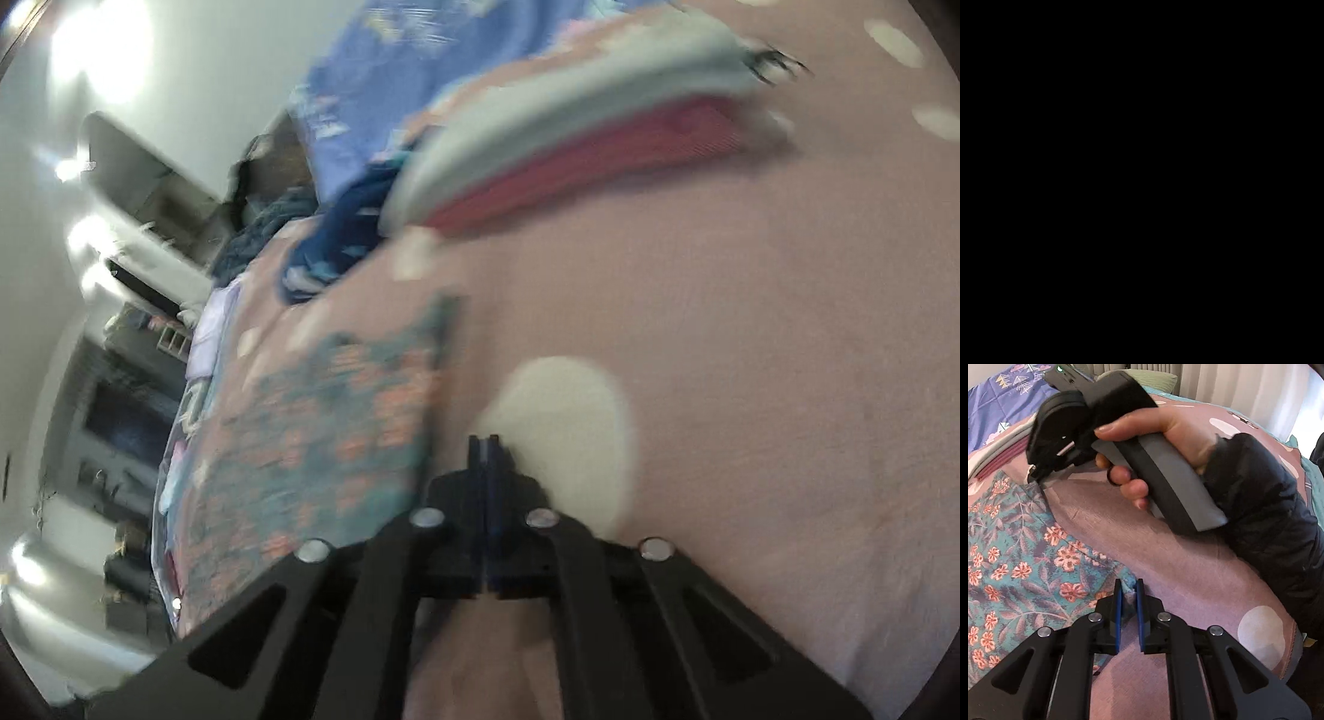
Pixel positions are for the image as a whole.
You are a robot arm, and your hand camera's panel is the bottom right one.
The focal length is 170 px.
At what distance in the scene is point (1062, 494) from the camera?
0.525 feet

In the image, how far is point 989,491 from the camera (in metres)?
0.16

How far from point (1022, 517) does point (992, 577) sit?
7.1 centimetres

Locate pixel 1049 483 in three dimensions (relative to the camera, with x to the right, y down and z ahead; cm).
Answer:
(-11.4, -7.0, 16.9)

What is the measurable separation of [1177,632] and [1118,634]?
2.8cm

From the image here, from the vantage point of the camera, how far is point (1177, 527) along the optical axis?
0.12 meters

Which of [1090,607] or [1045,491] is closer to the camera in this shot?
[1090,607]

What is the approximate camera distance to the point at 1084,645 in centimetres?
5.8

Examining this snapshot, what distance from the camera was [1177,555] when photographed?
140 millimetres

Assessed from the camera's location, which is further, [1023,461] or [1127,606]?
[1023,461]

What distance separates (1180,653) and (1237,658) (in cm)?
2.9

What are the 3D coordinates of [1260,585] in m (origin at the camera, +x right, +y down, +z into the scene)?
(0.113, 0.042, 0.133)

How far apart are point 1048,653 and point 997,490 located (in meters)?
0.23

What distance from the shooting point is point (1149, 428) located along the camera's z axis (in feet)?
0.30

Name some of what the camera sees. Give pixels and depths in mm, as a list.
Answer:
- bed (1187,583): 130 mm

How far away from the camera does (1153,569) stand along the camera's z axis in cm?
13.3

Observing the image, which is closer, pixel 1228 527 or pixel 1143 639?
pixel 1143 639

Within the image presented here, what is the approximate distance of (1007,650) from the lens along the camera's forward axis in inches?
3.31
